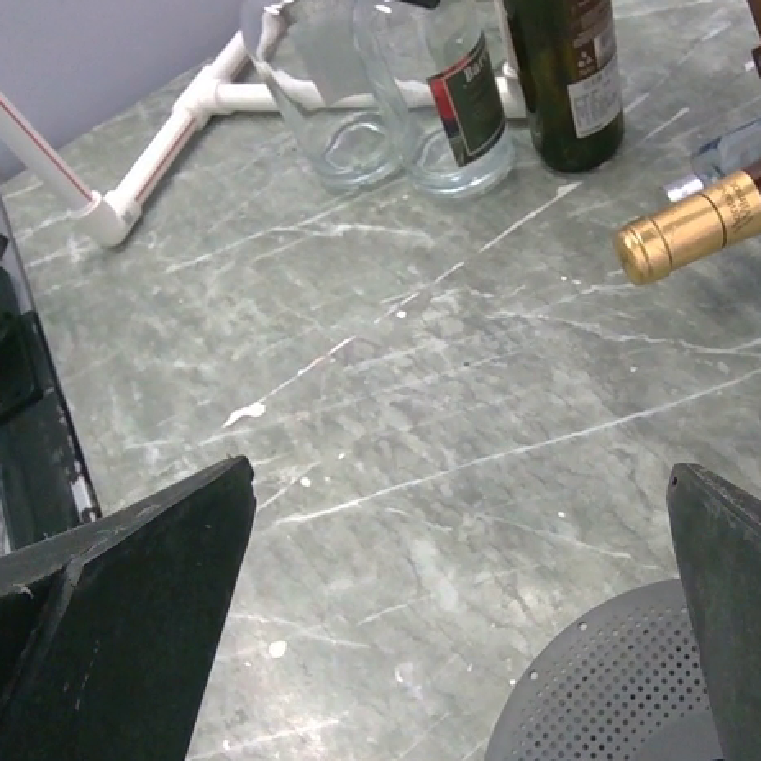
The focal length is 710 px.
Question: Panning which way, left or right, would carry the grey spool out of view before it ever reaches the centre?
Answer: left

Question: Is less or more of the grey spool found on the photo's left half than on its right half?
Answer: less

